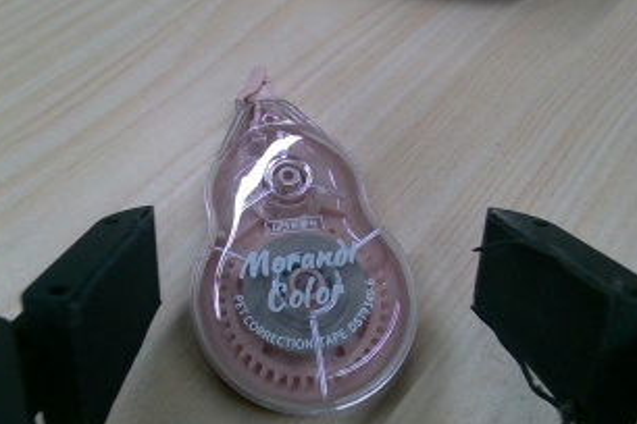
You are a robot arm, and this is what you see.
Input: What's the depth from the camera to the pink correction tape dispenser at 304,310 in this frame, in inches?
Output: Depth: 4.0 inches.
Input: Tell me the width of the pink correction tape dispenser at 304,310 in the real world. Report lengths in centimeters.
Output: About 5.0 centimeters across.
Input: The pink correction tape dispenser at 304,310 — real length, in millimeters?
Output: About 72 millimeters.
